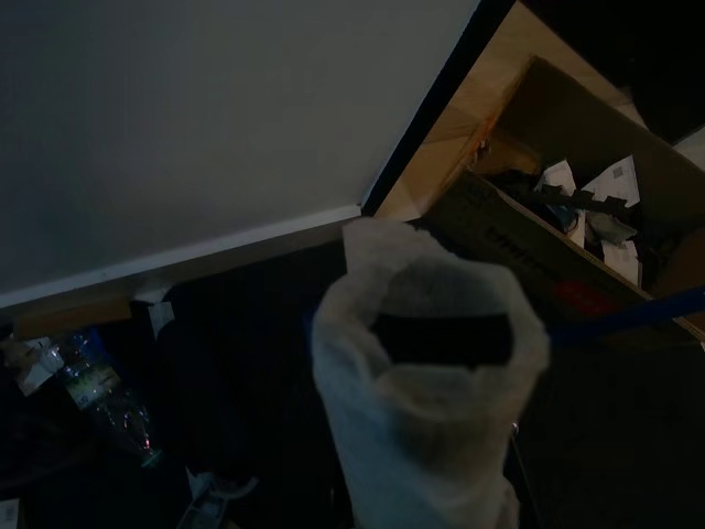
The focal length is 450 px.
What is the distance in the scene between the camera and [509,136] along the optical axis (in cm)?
85.9

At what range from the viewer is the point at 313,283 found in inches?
26.64

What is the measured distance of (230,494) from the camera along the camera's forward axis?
20.85 inches

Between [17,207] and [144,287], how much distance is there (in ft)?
0.807

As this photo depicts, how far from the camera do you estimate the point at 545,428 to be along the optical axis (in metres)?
0.677

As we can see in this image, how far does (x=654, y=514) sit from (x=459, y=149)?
2.176ft

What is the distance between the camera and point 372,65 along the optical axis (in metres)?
0.363

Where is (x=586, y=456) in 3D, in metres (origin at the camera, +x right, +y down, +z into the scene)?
(0.347, 0.293, 0.675)

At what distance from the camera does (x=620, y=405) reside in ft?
2.376

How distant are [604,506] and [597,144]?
57.6 centimetres

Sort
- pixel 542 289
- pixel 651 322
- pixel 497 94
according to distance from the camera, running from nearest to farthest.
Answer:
pixel 651 322 → pixel 542 289 → pixel 497 94

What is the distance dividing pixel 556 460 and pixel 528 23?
902 millimetres

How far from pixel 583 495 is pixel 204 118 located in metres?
0.704

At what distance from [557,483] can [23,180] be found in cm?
73.1

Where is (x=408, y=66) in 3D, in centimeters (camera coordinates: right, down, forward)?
(4.4, -16.7, 38.3)

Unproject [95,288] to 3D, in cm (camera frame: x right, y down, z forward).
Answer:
(-31.3, 3.0, 53.7)

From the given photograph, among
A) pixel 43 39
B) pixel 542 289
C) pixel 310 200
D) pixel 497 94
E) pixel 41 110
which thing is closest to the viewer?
pixel 43 39

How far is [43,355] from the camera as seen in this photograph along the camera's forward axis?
53.5 centimetres

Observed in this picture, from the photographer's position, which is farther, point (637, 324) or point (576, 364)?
point (576, 364)

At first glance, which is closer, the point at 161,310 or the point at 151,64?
the point at 151,64

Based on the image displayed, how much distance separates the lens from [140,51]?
0.265m

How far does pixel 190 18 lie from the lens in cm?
25.7

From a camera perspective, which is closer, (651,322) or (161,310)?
(651,322)
